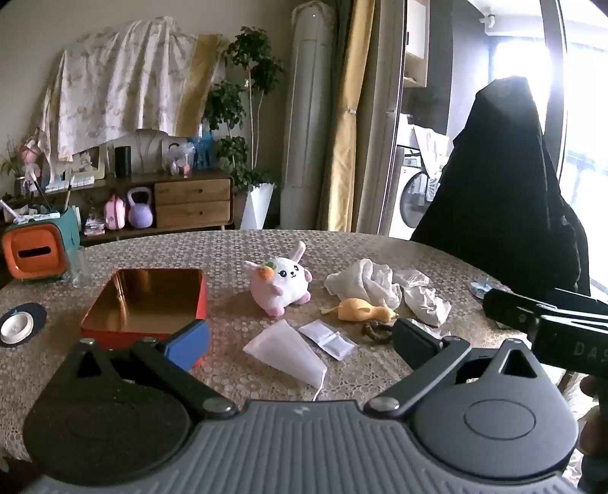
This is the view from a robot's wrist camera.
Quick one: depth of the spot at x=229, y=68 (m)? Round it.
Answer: 1.6 metres.
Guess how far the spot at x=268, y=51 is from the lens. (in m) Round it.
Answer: 1.5 metres.
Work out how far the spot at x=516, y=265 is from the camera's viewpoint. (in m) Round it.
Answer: 0.8 metres.
